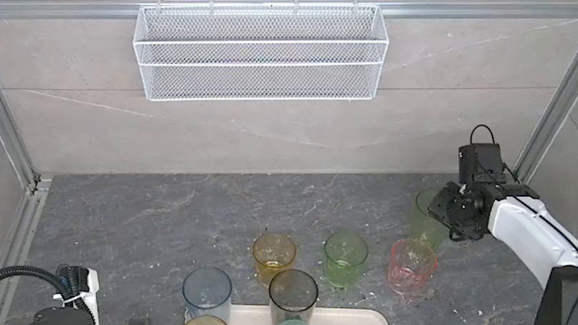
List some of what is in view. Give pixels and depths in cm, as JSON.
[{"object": "tall blue glass", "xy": [208, 284], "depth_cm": 87.4}, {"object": "short green glass", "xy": [344, 256], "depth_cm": 104.6}]
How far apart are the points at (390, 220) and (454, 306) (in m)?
0.238
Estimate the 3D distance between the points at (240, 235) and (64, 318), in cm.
64.4
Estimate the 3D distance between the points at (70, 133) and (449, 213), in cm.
82.9
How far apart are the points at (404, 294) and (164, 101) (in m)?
0.640
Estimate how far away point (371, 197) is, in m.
1.201
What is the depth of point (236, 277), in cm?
105.6
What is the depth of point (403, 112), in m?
1.135
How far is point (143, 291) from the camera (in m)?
1.035
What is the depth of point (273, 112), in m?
1.134
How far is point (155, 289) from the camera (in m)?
1.037
